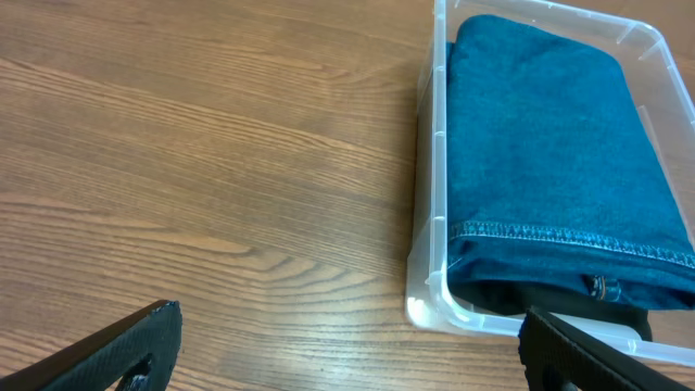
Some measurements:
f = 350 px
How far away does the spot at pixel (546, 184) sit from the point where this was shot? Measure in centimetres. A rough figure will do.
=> ~30 cm
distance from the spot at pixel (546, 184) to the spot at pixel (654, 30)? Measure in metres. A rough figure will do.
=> ~0.29 m
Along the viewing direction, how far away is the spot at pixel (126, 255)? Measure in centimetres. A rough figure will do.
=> ~34 cm
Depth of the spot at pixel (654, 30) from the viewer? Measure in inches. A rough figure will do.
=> ~16 in
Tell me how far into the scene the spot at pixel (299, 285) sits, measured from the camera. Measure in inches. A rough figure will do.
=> ~14 in
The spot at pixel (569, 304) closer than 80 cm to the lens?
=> yes
